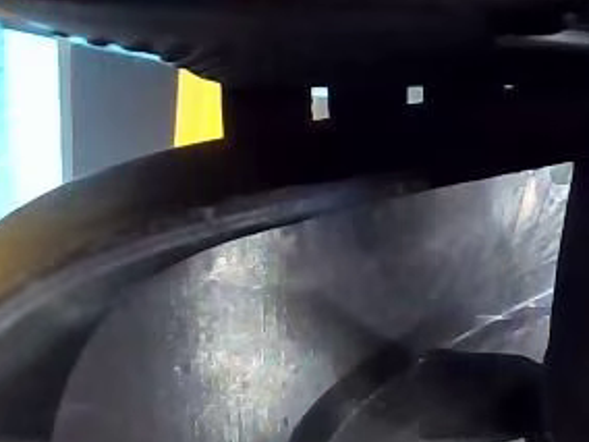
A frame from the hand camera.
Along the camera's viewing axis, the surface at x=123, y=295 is 10.3 centimeters out.
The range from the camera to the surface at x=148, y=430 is 11.6 centimeters.
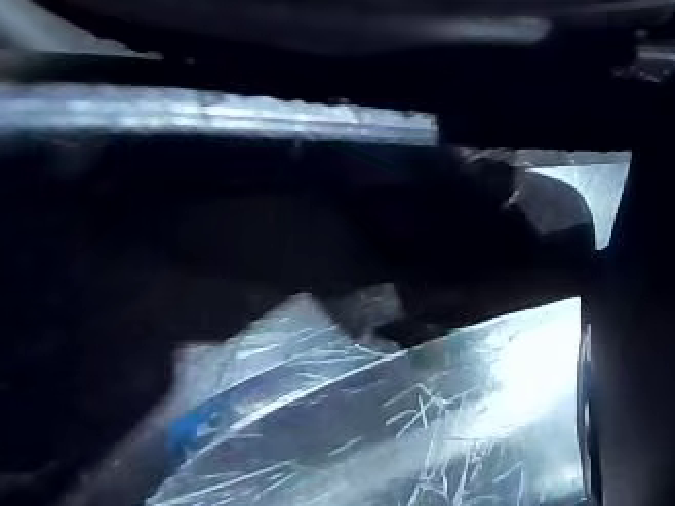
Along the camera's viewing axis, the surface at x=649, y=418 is 7.2 centimeters out.
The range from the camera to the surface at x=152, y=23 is 6.4 centimeters.
